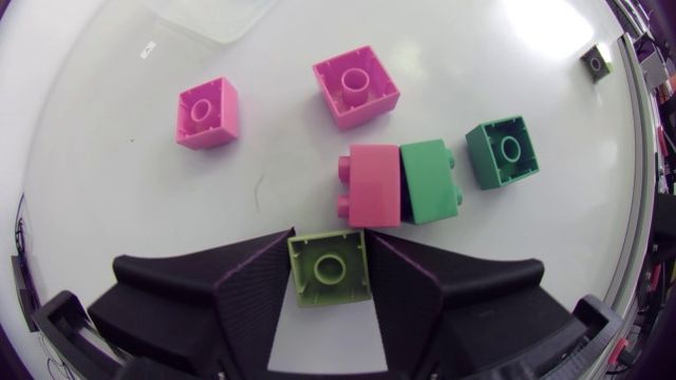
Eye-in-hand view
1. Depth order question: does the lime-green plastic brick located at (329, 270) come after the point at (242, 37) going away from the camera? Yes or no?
no
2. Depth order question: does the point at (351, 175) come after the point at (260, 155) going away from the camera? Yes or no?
no
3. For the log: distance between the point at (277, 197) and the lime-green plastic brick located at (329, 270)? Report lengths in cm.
Just about 4.6 cm.
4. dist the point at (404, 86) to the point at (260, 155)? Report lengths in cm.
Best guess: 9.0 cm.
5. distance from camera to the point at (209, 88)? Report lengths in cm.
It's roughly 11.5 cm from the lens.
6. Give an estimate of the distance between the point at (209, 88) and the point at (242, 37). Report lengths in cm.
Close to 5.7 cm.
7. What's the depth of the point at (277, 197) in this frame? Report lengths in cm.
12.2 cm or so.
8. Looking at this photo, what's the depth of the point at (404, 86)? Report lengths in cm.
The camera is 12.5 cm from the point at (404, 86).
